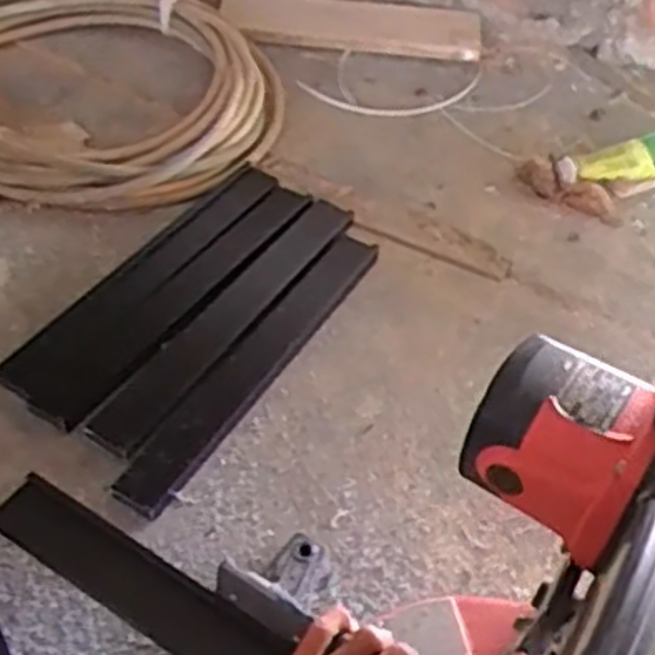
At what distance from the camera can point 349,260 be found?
3.222 feet

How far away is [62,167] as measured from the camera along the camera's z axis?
3.302 feet

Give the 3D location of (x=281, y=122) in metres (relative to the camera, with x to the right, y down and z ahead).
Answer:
(-0.052, -0.234, 1.093)

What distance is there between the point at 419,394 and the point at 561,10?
2.101 ft

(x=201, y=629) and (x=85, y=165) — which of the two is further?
(x=85, y=165)

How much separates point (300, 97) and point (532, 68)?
1.026 feet

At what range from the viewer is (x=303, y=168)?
108.5 centimetres

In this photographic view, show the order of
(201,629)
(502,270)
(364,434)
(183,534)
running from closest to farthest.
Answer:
(201,629) < (183,534) < (364,434) < (502,270)

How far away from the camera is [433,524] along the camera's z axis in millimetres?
799

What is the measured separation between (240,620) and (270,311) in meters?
0.366

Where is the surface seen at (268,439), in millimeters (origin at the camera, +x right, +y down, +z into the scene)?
(-52, 98, 840)

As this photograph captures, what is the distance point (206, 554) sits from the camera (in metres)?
0.757

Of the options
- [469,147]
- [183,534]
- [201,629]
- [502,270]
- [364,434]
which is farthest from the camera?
[469,147]

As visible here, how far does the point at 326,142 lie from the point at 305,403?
372 millimetres

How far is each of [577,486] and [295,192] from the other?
59.6 centimetres

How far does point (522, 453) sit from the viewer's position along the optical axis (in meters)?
0.552

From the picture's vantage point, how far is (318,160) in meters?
1.089

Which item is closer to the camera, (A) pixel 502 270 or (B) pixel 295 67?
(A) pixel 502 270

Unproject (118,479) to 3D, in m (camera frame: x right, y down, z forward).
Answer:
(-0.173, 0.126, 0.794)

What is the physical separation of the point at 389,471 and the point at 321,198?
14.06 inches

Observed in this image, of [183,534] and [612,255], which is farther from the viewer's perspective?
[612,255]

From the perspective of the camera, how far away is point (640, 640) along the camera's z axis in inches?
13.73

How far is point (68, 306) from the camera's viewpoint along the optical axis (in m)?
0.905
